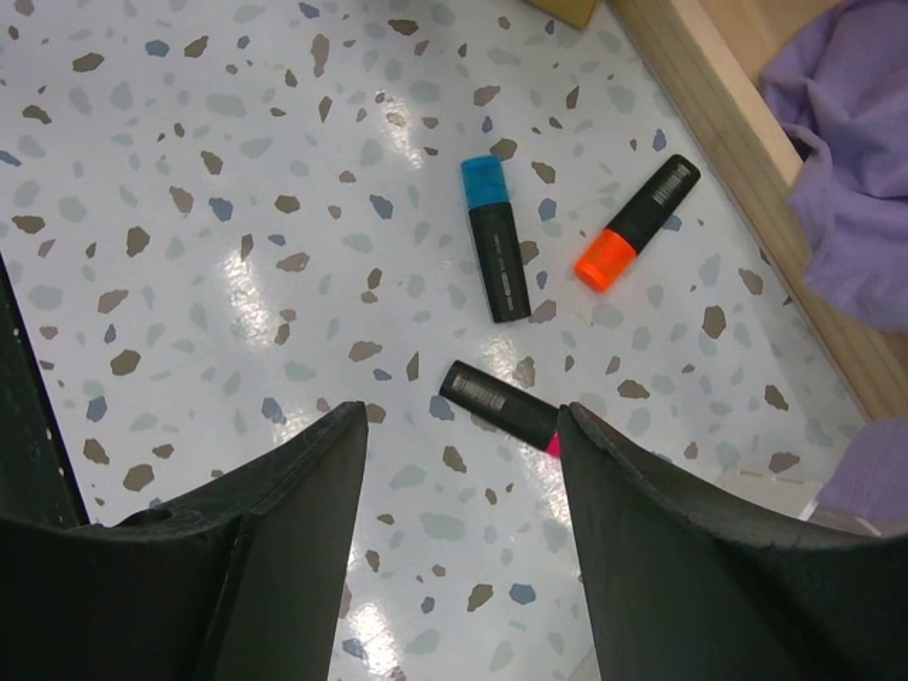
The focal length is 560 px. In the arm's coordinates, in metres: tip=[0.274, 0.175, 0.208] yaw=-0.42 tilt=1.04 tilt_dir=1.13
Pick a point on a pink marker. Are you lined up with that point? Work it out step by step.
Pink marker: at (497, 405)
Going straight down, the gripper lands at: (450, 430)
Offset right in the picture ~ 0.027 m
Offset up in the picture ~ 0.014 m
Picture right, in the arm's axes = (cos(yaw), sin(yaw)) = (cos(-0.42), sin(-0.42)) = (0.913, -0.408)
Picture up, in the arm's axes = (-sin(yaw), cos(yaw)) = (0.408, 0.913)
Move = offset right * picture right + offset up * picture up = 0.027 * (0.913, -0.408) + 0.014 * (0.408, 0.913) = (0.030, 0.002) m
Goal = tip + move = (0.274, 0.175) + (0.030, 0.002) = (0.304, 0.177) m
Length of the move = sqrt(0.030**2 + 0.002**2) = 0.030 m
Lined up (within 0.02 m)? 0.030 >= 0.02, so no
